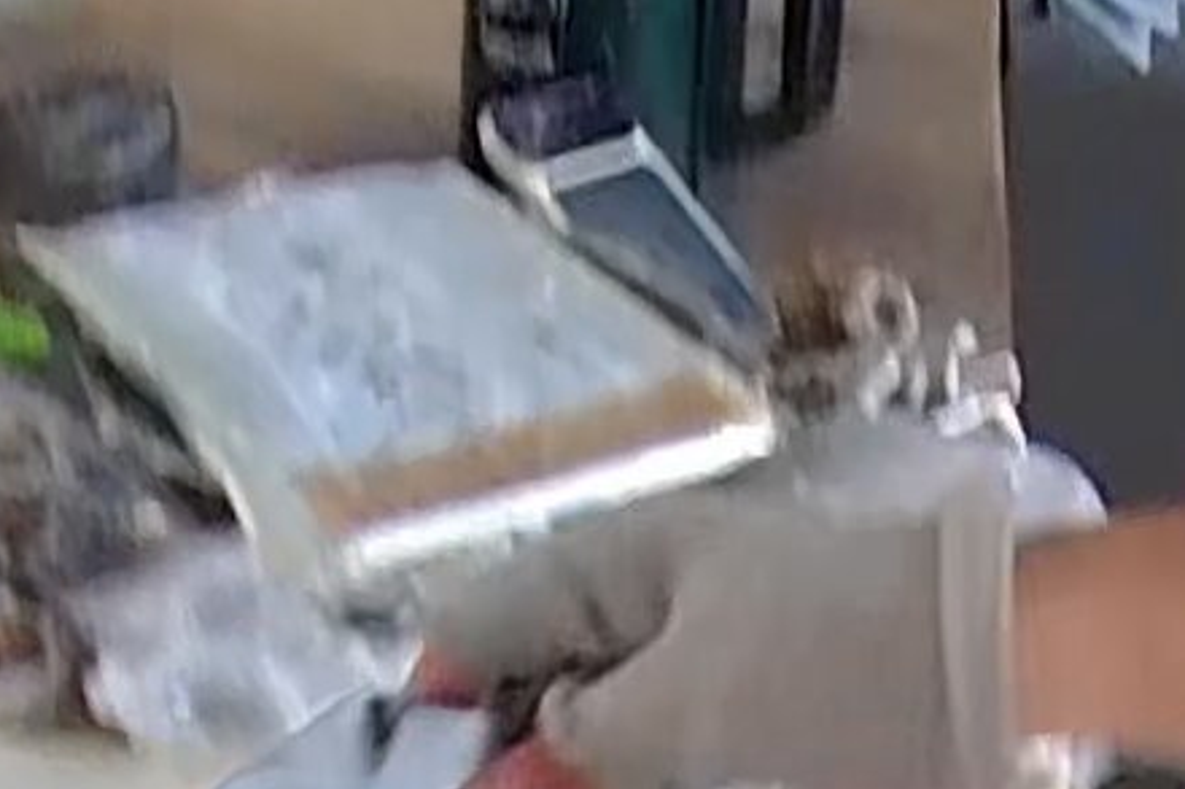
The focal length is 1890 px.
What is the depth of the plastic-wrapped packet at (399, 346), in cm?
66.9
